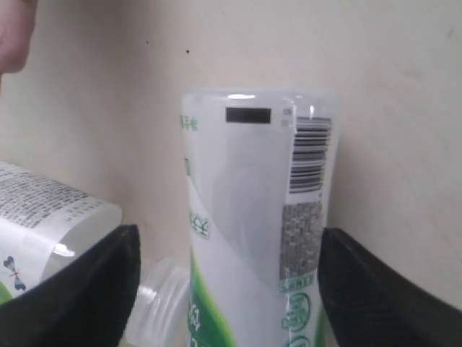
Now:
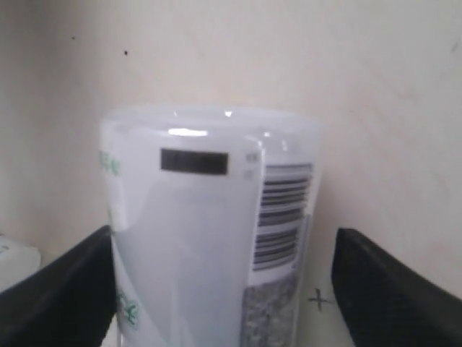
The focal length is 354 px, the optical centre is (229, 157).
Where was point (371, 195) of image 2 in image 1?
[386, 155]
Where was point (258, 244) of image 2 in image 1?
[292, 174]
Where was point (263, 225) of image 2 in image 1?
[296, 160]
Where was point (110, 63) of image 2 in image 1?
[175, 60]
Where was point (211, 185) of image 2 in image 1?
[260, 130]
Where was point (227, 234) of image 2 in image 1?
[271, 165]
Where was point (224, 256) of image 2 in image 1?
[269, 181]
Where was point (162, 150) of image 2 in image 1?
[227, 108]
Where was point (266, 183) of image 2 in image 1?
[297, 130]
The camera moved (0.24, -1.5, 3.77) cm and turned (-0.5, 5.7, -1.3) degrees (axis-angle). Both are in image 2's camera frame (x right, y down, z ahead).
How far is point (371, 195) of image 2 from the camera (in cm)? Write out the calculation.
In image 1: (386, 155)
Lens distortion: small
Without the rotation = (386, 155) rotated by (0.5, -5.7, 1.3) degrees = (346, 155)
Parallax in y = 155 - 195 = -40 px
Pixels from centre = 155 - 157 = -2 px
Depth = (focal length * move down - pixels from centre * move ahead) / parallax = (354 * (-1.5) - (-2) * 3.77) / (-40) = (-531 - (-7.54)) / (-40) = -523.46 / (-40) = 13.1 cm
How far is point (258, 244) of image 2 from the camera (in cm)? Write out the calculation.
In image 1: (292, 174)
Lens distortion: small
Without the rotation = (292, 174) rotated by (0.5, -5.7, 1.3) degrees = (256, 172)
Parallax in y = 172 - 244 = -72 px
Pixels from centre = 172 - 157 = 15 px
Depth = (focal length * move down - pixels from centre * move ahead) / parallax = (354 * (-1.5) - 15 * 3.77) / (-72) = (-531 - 56.55) / (-72) = -587.55 / (-72) = 8.2 cm
